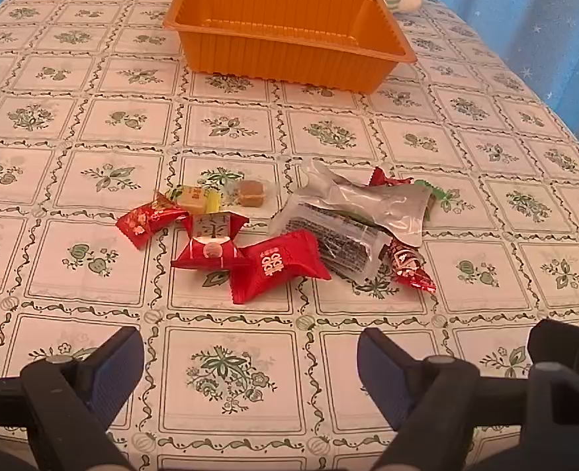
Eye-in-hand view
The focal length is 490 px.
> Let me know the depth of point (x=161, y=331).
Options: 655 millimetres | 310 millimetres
310 millimetres
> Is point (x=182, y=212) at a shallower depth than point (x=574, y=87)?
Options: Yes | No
Yes
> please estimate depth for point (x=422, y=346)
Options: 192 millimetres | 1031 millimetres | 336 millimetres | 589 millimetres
336 millimetres
